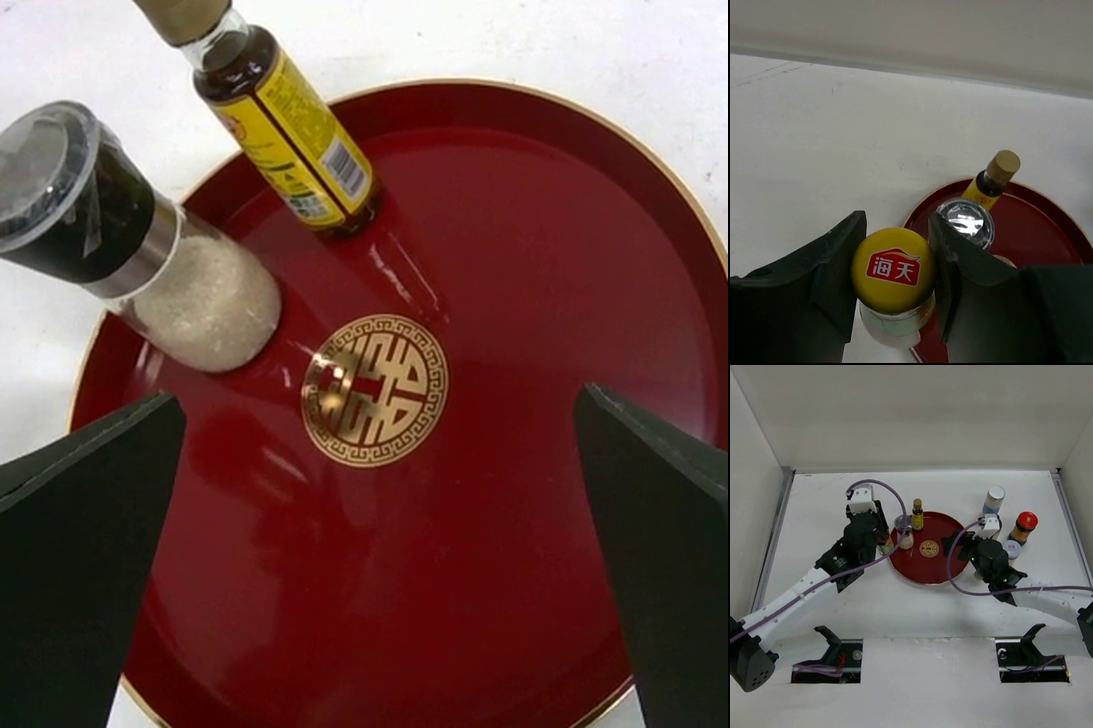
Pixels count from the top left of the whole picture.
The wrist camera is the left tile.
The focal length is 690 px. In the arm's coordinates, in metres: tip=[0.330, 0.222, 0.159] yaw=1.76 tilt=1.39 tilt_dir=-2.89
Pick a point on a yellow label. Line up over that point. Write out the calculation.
Yellow label: pixel (265, 90)
Where the gripper would land: (520, 526)
Gap right in the picture: about -0.058 m
Gap up in the picture: about 0.148 m
Picture right, in the arm's axes = (cos(yaw), sin(yaw)) = (cos(1.76), sin(1.76)) = (-0.188, 0.982)
Picture up, in the arm's axes = (-sin(yaw), cos(yaw)) = (-0.982, -0.188)
Move = gap right * picture right + gap up * picture up = -0.058 * (-0.188, 0.982) + 0.148 * (-0.982, -0.188) = (-0.134, -0.085) m
Goal = tip + move = (0.330, 0.222) + (-0.134, -0.085) = (0.196, 0.137) m
Length of the move = sqrt((-0.134)^2 + (-0.085)^2) = 0.159 m
Lined up already (within 0.02 m)? 0.159 >= 0.02, so no
